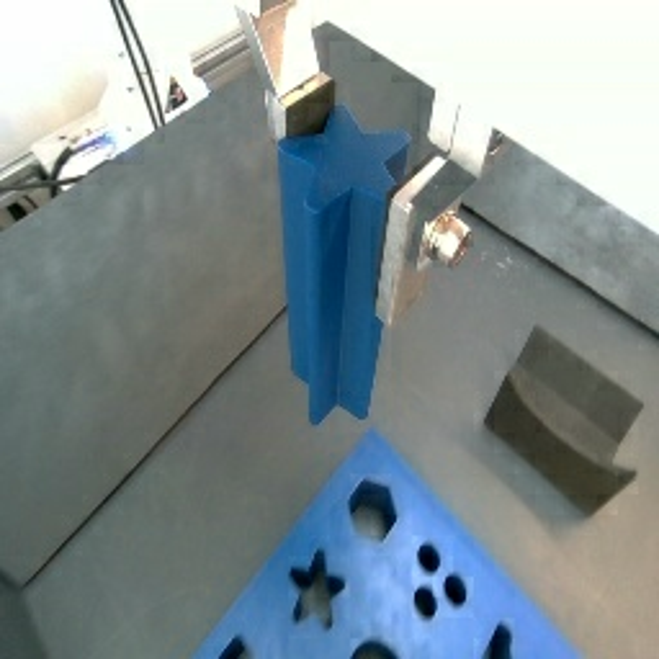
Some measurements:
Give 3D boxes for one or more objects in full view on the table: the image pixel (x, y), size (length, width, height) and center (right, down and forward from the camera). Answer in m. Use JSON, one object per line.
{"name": "dark gray curved block", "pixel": [554, 408], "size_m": [0.119, 0.111, 0.064], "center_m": [0.250, 0.063, 0.426]}

